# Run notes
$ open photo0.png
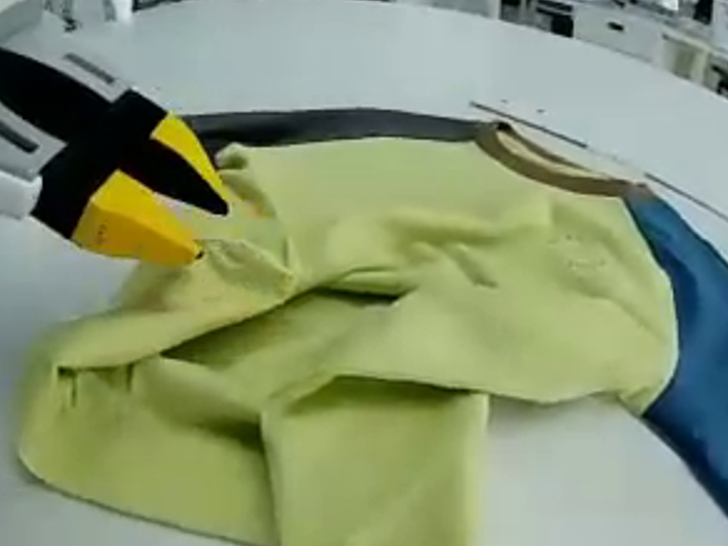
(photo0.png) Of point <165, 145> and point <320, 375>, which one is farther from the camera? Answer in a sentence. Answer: My answer is point <165, 145>.
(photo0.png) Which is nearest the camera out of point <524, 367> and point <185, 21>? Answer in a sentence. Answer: Point <524, 367> is closer.
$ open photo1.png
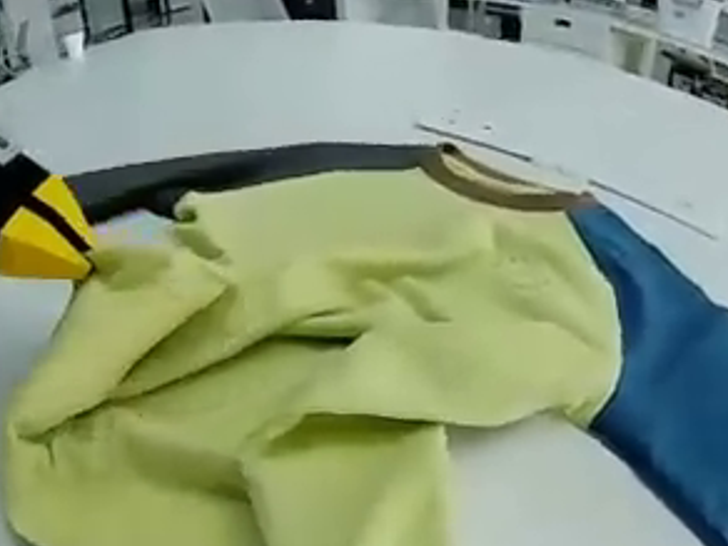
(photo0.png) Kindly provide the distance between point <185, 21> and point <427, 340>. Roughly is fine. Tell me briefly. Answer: About 1220 millimeters.
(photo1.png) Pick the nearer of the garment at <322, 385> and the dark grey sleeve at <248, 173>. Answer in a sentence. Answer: I'd say the garment.
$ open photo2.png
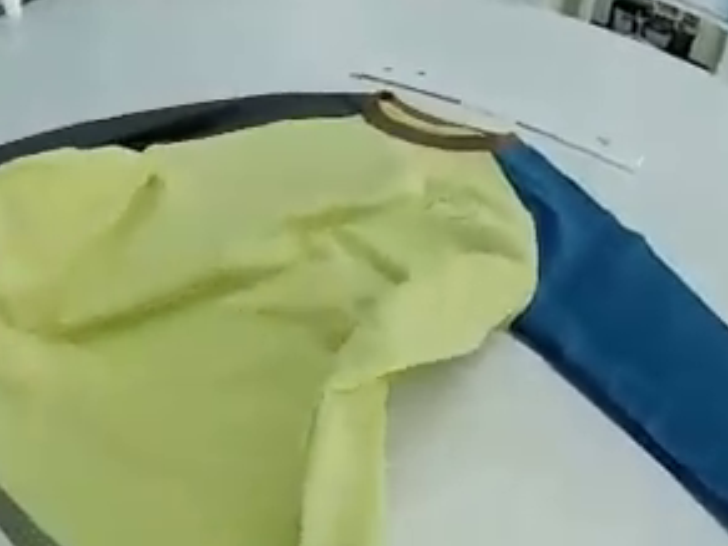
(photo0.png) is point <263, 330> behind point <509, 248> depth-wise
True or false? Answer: false
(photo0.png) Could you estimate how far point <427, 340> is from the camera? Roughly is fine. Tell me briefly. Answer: Approximately 178 millimeters.
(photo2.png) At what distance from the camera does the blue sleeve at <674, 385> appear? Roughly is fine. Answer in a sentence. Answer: It's 241 millimeters away.
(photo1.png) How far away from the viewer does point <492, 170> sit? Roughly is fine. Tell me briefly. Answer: 407 millimeters from the camera.
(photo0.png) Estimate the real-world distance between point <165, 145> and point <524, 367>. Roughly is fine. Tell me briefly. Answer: Estimated: 164 millimeters.
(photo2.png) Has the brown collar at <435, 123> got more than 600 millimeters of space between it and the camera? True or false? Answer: false
